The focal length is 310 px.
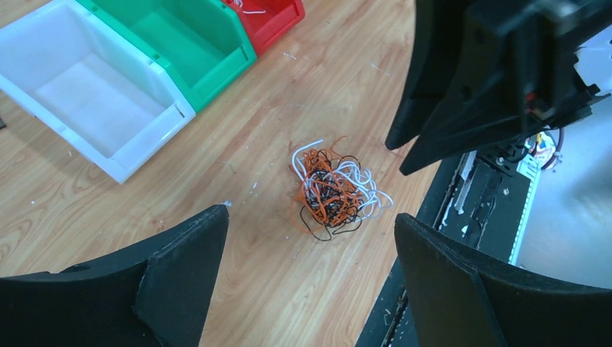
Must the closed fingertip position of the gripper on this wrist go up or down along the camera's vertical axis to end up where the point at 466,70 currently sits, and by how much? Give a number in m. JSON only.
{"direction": "up", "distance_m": 0.071}

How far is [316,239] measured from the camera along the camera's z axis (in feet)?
1.322

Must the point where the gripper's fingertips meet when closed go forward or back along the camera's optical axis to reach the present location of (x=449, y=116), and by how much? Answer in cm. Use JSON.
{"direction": "forward", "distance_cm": 2.4}

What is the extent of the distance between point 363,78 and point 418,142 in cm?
33.9

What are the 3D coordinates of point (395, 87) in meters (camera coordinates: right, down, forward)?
(0.140, -0.148, 0.520)

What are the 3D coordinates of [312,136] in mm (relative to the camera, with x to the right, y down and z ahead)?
(1, -58, 451)

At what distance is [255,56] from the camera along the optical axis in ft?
1.429

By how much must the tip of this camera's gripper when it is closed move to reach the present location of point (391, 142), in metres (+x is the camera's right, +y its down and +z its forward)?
(0.061, -0.044, 0.085)

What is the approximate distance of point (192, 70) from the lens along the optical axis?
1.431 ft

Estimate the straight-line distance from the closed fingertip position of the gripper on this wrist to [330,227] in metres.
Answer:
0.256

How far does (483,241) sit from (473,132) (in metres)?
0.328

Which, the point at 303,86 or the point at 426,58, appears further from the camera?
the point at 303,86

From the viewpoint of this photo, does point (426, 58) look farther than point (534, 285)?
Yes

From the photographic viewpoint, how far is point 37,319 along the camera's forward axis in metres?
0.051

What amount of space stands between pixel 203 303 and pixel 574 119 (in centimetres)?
53.0

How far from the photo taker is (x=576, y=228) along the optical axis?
0.512 meters

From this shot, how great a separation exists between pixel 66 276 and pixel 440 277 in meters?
0.095

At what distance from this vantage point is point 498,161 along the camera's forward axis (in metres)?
0.509

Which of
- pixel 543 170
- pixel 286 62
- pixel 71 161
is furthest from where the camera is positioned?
pixel 543 170

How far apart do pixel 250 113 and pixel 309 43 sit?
6.51 inches

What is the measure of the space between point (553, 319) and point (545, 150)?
629 millimetres

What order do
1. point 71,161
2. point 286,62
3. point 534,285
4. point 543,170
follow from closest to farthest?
point 534,285
point 71,161
point 286,62
point 543,170

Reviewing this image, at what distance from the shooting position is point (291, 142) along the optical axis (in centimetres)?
44.0

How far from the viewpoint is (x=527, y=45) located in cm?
13.3

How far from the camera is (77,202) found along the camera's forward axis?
1.147ft

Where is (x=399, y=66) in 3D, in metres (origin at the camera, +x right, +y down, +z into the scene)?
(0.152, -0.190, 0.537)

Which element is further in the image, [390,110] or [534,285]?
[390,110]
